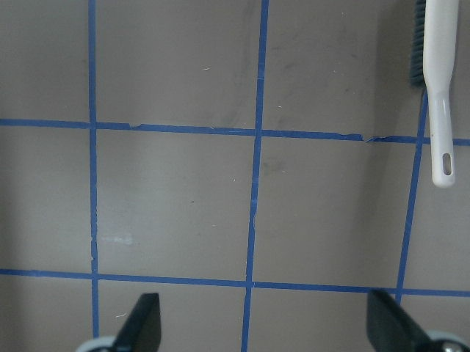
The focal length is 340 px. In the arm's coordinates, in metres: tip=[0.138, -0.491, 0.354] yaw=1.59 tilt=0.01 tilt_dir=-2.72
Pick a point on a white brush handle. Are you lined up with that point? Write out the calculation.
White brush handle: pixel (441, 16)
Going straight down, the gripper lands at: (247, 193)
Gap right in the picture ~ 0.243 m
Gap up in the picture ~ 0.226 m
Picture right, in the arm's axes = (cos(yaw), sin(yaw)) = (cos(1.59), sin(1.59)) = (-0.019, 1.000)
Picture up, in the arm's axes = (-sin(yaw), cos(yaw)) = (-1.000, -0.019)
Move = gap right * picture right + gap up * picture up = 0.243 * (-0.019, 1.000) + 0.226 * (-1.000, -0.019) = (-0.231, 0.239) m
Goal = tip + move = (0.138, -0.491) + (-0.231, 0.239) = (-0.093, -0.252) m
Length of the move = sqrt((-0.231)**2 + 0.239**2) = 0.332 m
Lined up (within 0.02 m)? 0.332 >= 0.02, so no
